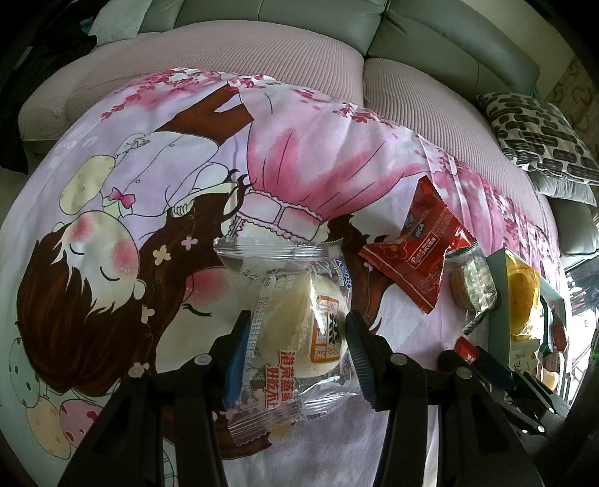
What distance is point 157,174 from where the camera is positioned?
0.144 m

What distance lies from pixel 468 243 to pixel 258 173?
17.7cm

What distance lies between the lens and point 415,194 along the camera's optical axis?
148 mm

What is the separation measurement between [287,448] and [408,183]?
24.6 centimetres

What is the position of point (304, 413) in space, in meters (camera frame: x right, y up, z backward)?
(0.003, -0.077, -0.095)

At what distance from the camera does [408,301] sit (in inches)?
6.18

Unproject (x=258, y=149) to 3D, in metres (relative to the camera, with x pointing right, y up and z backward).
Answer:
(-0.033, 0.090, -0.175)

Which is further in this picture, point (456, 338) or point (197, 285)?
point (456, 338)

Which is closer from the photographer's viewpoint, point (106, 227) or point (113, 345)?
point (113, 345)

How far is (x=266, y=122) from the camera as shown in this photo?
19.1cm

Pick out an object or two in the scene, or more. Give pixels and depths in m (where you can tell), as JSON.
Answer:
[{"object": "patterned cushion", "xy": [539, 134]}, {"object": "clear wrapper", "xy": [299, 321]}, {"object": "cartoon-print cloth", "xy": [150, 187], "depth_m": 0.140}]

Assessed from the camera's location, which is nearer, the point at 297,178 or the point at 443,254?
the point at 443,254

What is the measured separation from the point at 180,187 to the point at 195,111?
10.4 centimetres

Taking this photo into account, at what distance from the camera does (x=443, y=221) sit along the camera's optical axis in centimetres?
13.1

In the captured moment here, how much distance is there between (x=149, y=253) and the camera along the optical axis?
129 mm

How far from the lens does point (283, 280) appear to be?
10.1cm

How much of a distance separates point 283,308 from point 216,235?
78 mm

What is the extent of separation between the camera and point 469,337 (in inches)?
6.16
